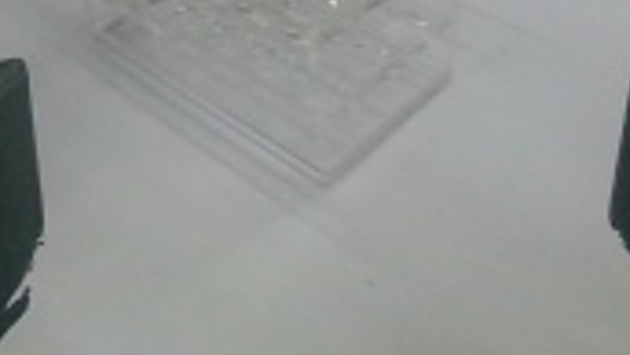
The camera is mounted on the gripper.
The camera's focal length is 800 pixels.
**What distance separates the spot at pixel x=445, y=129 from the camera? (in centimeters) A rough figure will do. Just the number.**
32

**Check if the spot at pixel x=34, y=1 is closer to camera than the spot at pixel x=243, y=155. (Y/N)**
N

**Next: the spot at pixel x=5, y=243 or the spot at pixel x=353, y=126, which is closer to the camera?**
spot at pixel x=5, y=243

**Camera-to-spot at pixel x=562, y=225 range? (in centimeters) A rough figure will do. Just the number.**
29

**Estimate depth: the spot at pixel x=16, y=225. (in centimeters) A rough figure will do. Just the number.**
9

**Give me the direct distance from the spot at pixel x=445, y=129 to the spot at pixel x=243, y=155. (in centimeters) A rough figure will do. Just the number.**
8

